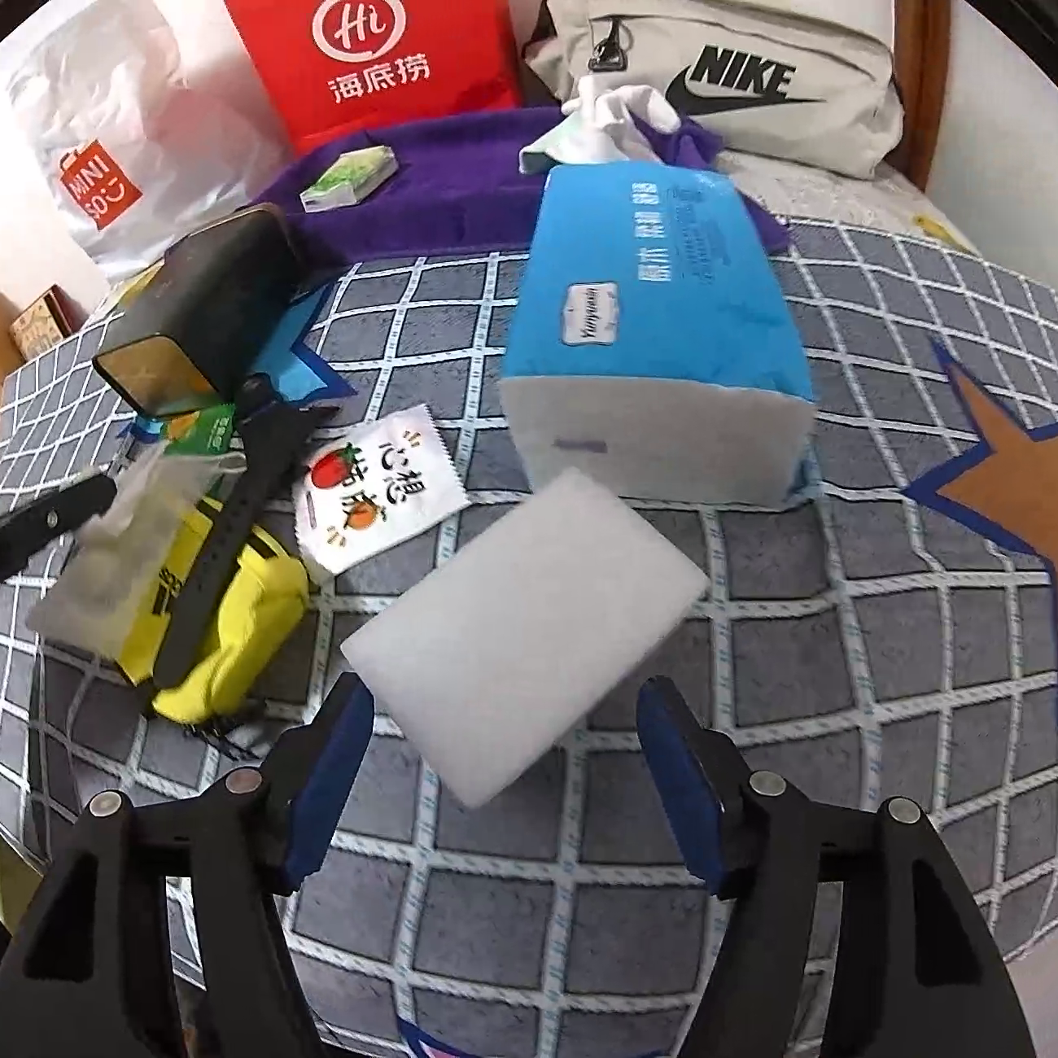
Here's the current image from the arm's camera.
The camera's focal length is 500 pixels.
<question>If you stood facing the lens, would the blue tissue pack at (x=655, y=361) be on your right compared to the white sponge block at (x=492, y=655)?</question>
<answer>No</answer>
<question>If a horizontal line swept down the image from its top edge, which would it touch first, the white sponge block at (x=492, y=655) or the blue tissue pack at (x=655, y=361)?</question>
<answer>The blue tissue pack</answer>
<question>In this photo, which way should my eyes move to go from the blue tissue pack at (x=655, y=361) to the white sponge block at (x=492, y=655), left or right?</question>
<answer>Left</answer>
